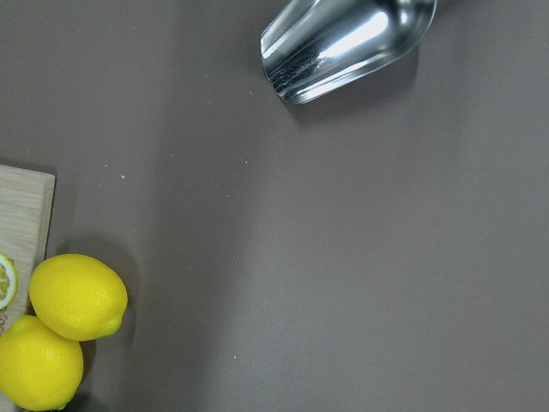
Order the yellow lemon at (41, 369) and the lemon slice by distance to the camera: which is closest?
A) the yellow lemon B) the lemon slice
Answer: A)
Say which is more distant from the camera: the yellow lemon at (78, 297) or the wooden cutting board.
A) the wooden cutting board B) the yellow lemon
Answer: A)
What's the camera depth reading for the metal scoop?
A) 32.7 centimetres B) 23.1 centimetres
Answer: A)
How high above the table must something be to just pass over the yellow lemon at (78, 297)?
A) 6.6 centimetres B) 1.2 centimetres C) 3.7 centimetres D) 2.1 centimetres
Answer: A)
